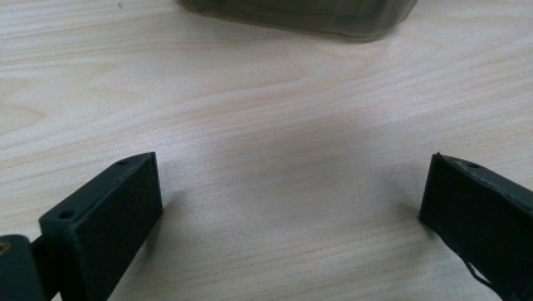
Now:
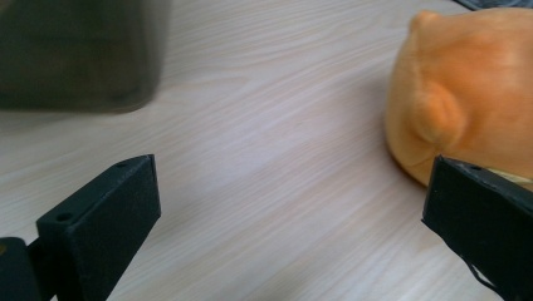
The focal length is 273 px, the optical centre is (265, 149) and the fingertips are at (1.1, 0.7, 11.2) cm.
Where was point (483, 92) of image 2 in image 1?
out of view
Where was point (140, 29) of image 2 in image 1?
out of view
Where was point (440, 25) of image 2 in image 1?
out of view
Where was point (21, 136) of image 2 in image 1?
[237, 50]
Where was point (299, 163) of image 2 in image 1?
out of view
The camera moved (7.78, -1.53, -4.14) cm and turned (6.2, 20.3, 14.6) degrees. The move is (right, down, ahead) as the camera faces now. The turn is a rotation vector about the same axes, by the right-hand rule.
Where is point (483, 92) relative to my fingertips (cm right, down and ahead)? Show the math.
Match in image 1: out of view, so can't triangulate
Depth by eye ≈ 15.4 cm
Right of the camera ≈ 12.5 cm
Down from the camera ≈ -3.3 cm
Offset = (right, down, depth) - fingertips = (12.5, -3.3, 15.4) - (1.1, 0.7, 11.2) = (11.4, -4.0, 4.2) cm
Between the fingers? no
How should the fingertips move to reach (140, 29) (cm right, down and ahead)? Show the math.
Match in image 1: out of view, so can't triangulate
Depth by eye ≈ 15.3 cm
Right of the camera = (x - centre x) * depth / focal length = (140 - 265) * 15.3 / 273 = -7.0 cm
Down from the camera = (y - centre y) * depth / focal length = (29 - 149) * 15.3 / 273 = -6.7 cm
Offset = (right, down, depth) - fingertips = (-7.0, -6.7, 15.3) - (1.1, 0.7, 11.2) = (-8.1, -7.4, 4.1) cm
Between the fingers? no
